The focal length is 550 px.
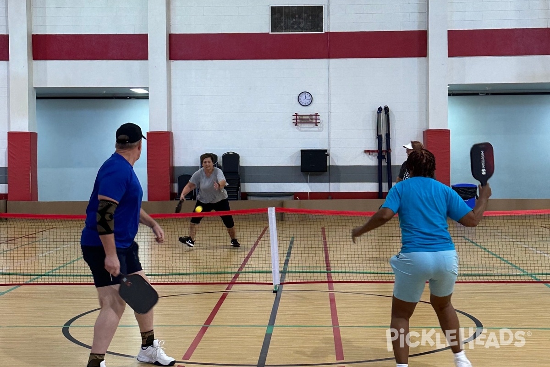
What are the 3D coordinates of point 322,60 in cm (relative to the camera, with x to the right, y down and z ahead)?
(155, -401, 1789)

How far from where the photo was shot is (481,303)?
6.70 meters

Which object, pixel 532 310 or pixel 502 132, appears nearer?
pixel 532 310

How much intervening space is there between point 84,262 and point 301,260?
4.06 m

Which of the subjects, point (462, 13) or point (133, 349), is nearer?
point (133, 349)

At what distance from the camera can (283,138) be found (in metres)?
18.1

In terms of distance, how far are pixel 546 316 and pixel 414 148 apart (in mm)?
2734

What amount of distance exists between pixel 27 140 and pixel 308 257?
11575 mm

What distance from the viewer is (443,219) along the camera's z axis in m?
4.02

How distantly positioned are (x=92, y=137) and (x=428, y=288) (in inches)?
682

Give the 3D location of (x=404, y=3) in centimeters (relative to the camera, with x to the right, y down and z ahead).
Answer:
(418, -580, 1769)

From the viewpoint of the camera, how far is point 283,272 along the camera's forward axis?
8.76 meters

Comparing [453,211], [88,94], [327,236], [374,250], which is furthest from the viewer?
[88,94]

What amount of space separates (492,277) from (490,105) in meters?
14.0

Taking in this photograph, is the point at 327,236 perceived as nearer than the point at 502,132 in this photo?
Yes

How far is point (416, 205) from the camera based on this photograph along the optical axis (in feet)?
13.1

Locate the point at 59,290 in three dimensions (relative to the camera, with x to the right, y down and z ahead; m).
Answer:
(-3.04, 1.51, 7.75)

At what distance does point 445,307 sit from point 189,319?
10.1 feet

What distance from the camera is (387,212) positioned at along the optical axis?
396cm

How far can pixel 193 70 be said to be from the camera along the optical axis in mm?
18062

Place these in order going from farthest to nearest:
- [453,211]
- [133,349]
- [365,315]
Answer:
[365,315], [133,349], [453,211]

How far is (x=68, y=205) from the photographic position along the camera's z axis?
17391mm

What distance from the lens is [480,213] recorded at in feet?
13.3
